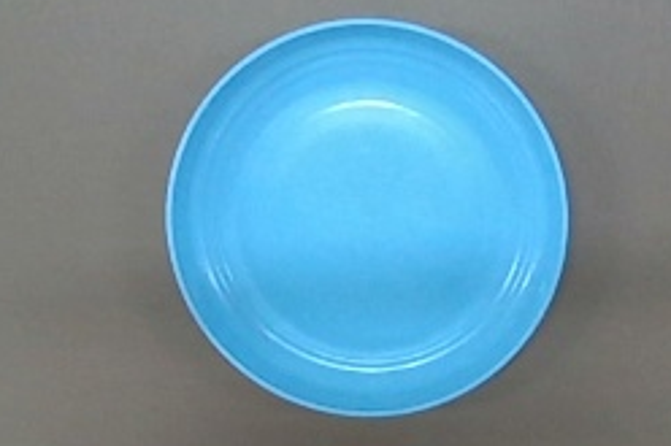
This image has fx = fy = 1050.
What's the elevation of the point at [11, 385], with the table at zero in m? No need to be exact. 0.00 m
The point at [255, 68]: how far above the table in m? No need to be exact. 0.02 m
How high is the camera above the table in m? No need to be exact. 0.53 m
